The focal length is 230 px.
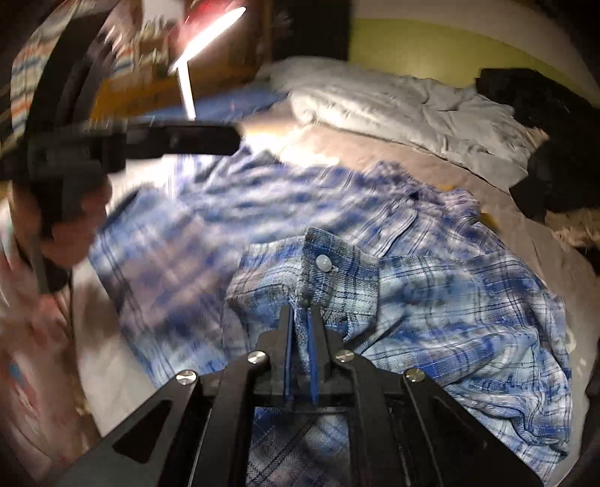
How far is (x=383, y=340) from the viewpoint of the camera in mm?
146

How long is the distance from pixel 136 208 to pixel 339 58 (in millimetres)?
1157

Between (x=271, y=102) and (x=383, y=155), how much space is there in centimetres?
68.6

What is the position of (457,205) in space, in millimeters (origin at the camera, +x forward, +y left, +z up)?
(281, -241, 71)

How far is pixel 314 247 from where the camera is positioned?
149 mm

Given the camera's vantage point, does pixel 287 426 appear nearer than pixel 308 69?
Yes

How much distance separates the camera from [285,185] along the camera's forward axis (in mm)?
334

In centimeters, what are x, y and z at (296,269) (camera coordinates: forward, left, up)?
(13.4, 0.1, -0.9)

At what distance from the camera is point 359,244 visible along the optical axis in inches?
9.48

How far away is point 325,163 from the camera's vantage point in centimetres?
44.6

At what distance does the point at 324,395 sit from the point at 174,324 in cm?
12.3

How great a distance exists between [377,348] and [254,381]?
103 mm

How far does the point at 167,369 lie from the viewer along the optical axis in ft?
0.392

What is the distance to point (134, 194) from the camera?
0.828 ft

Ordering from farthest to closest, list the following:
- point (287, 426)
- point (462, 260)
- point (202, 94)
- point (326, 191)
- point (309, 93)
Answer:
point (202, 94) → point (309, 93) → point (326, 191) → point (462, 260) → point (287, 426)

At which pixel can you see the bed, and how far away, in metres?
(375, 149), 0.515 metres

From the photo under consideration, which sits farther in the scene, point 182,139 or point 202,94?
point 202,94

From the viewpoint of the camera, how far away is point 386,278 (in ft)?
0.577
